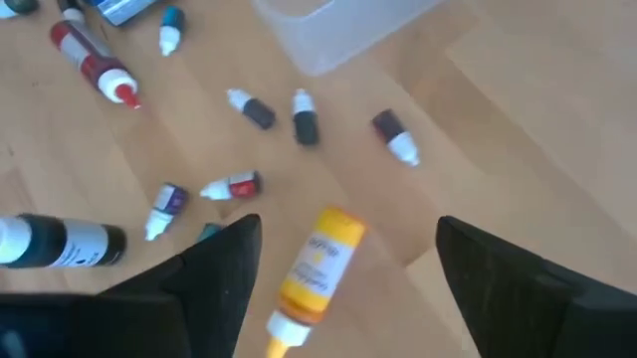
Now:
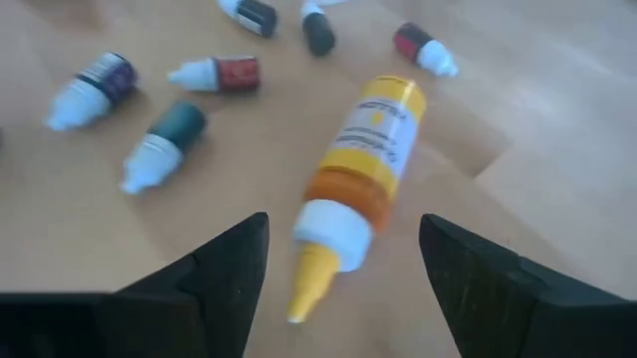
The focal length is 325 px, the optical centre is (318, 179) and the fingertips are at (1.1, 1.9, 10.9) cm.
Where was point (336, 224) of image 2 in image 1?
[285, 331]
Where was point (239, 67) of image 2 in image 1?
[243, 186]
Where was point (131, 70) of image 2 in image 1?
[183, 191]
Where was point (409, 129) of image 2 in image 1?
[343, 258]
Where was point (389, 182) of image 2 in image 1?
[319, 304]
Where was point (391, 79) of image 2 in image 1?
[336, 215]
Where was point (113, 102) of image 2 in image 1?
[175, 214]
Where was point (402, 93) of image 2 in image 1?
[340, 232]
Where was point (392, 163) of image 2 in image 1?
[323, 291]
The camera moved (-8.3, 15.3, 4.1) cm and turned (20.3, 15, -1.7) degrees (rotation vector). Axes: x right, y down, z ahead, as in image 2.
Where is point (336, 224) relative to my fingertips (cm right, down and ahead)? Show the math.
Same point in image 1: (285, 331)
Lens distortion: small
With the camera's turn undone = (285, 331) rotated by (-20.3, -15, 1.7) degrees = (160, 528)
Shift in y = 528 - 224 = 304 px
Pixels from centre = 528 - 179 = 349 px
Depth = (focal length * move down - pixels from centre * move ahead) / shift = (325 * 15.3 - 349 * 4.1) / 304 = (4972.5 - 1430.9) / 304 = 3541.6 / 304 = 11.7 cm
Right of the camera = (x - centre x) * depth / focal length = (336 - 318) * 11.7 / 325 = 0.6 cm
Down from the camera = (y - centre y) * depth / focal length = (224 - 179) * 11.7 / 325 = 1.6 cm
From the fingertips = (right, down, depth) - fingertips = (0.6, 1.6, 11.7) - (1.1, 1.9, 10.9) = (-0.5, -0.3, 0.8) cm
Is that point where the fingertips would close? maybe
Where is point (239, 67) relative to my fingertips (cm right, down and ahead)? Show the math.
Same point in image 1: (243, 186)
Lens distortion: small
With the camera's turn undone = (243, 186) rotated by (-20.3, -15, 1.7) degrees = (132, 311)
Shift in y = 311 - 67 = 244 px
Pixels from centre = 311 - 179 = 132 px
Depth = (focal length * move down - pixels from centre * move ahead) / shift = (325 * 15.3 - 132 * 4.1) / 244 = (4972.5 - 541.2) / 244 = 4431.3 / 244 = 18.2 cm
Right of the camera = (x - centre x) * depth / focal length = (239 - 318) * 18.2 / 325 = -4.4 cm
Down from the camera = (y - centre y) * depth / focal length = (67 - 179) * 18.2 / 325 = -6.3 cm
From the fingertips = (right, down, depth) - fingertips = (-4.4, -6.3, 18.2) - (1.1, 1.9, 10.9) = (-5.5, -8.2, 7.3) cm
Is that point where the fingertips would close? no
